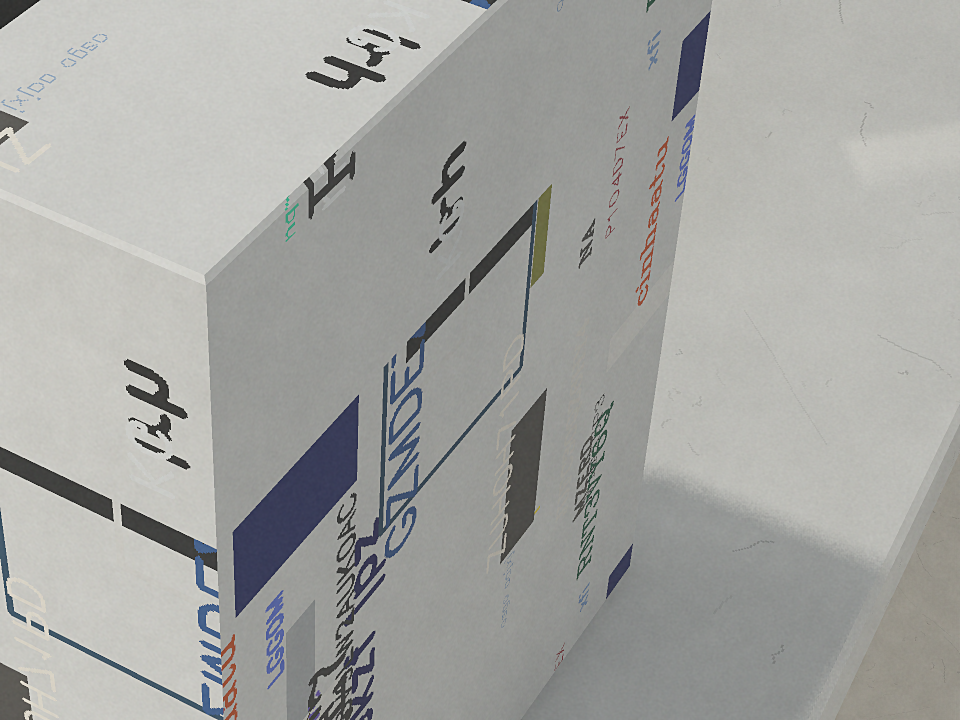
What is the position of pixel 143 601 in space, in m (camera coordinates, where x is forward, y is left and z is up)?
(0.323, 0.050, -0.036)

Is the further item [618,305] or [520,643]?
[520,643]

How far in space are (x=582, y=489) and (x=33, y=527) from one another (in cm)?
15.9

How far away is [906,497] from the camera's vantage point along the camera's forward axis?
21.35 inches

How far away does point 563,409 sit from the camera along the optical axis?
0.426 metres

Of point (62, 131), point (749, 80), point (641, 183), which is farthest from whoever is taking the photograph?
point (749, 80)

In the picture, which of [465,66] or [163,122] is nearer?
[163,122]

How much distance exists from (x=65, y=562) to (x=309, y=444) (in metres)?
0.042

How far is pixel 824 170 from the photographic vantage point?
0.641 m

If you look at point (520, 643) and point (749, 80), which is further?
point (749, 80)

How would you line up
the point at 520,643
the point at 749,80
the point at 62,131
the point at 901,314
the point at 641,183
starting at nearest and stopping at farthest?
the point at 62,131
the point at 641,183
the point at 520,643
the point at 901,314
the point at 749,80

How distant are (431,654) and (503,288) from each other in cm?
7.9

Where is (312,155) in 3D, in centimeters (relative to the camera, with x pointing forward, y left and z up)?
(29.3, 2.2, 2.7)

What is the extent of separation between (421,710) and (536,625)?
5.6 cm

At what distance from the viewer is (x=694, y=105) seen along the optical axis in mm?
428

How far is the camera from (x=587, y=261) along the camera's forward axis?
405 millimetres

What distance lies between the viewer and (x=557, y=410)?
42.3 centimetres

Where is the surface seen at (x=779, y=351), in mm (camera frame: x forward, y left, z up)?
(580, -80, 2)

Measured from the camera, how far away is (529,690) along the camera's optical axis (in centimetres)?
48.1

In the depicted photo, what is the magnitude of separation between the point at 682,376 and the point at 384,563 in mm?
216

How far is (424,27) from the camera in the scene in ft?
1.041

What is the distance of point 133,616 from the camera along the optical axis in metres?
0.327

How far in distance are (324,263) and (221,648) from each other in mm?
61
